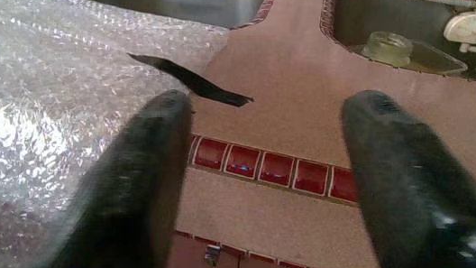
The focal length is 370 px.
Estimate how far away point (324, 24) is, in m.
0.40
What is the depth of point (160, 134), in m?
0.08
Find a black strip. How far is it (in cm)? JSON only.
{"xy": [201, 86], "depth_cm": 25.7}
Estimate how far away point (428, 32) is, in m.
0.59
